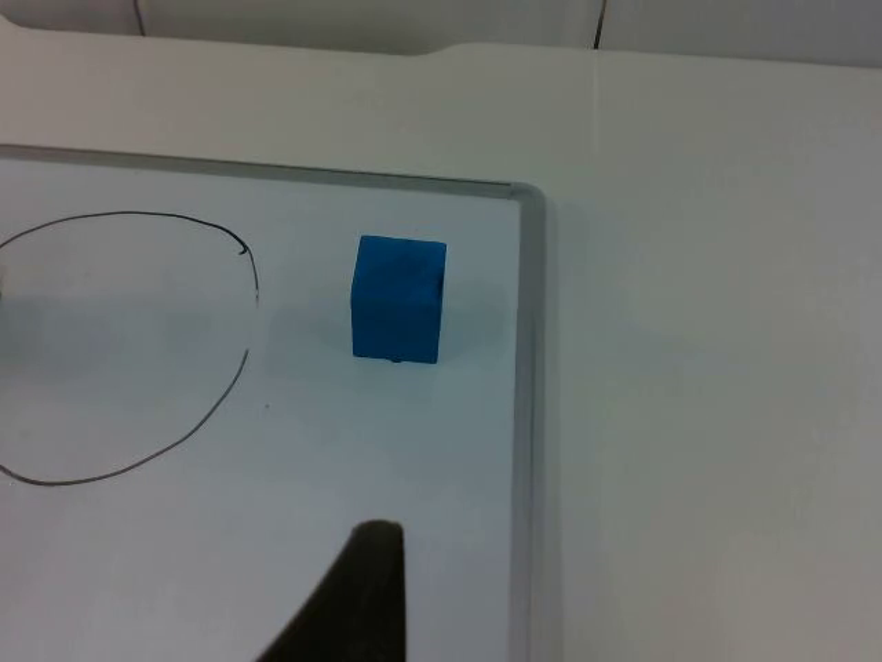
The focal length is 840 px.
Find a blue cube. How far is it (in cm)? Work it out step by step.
Position in the image: (398, 298)
Edges: (390, 360), (402, 239)
Size in pixels = sqrt((402 - 390)^2 + (360 - 239)^2) = 122 px
Real size ≈ 6.8 cm
Distance = focal length * real size / size in pixels = 840 * 6.8 / 122 = 46.8 cm
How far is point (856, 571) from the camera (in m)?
0.407
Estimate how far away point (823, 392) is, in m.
0.479
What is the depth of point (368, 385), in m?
0.467
